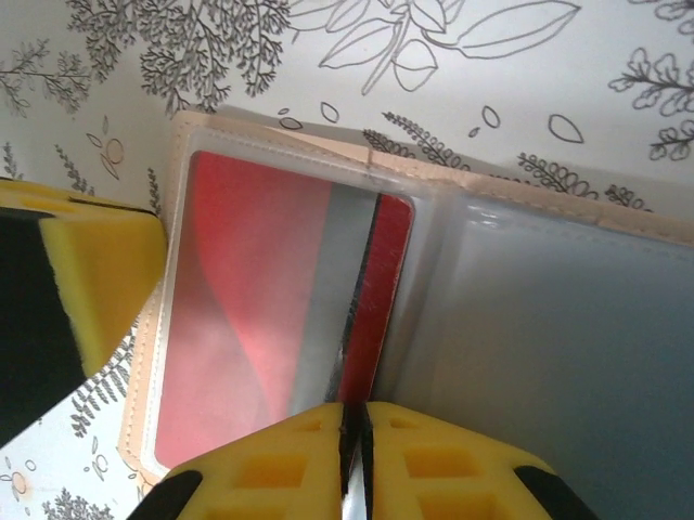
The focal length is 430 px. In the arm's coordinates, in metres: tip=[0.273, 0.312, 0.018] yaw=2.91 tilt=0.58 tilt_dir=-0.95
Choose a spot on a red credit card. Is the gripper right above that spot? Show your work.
Red credit card: at (287, 270)
Where the gripper would land: (356, 420)
Offset right in the picture ≈ -0.016 m
Offset up in the picture ≈ 0.033 m
Picture right, in the arm's axes = (cos(yaw), sin(yaw)) = (cos(2.91), sin(2.91)) = (-0.973, 0.230)
Picture up, in the arm's axes = (-sin(yaw), cos(yaw)) = (-0.230, -0.973)
Move = offset right × picture right + offset up × picture up = -0.016 × (-0.973, 0.230) + 0.033 × (-0.230, -0.973) = (0.008, -0.036) m
Target = tip + move = (0.273, 0.312) + (0.008, -0.036) = (0.281, 0.276) m
Length of the move = √(0.008² + (-0.036)²) = 0.037 m
Lined up (within 0.02 m)? 0.037 ≥ 0.02, so no
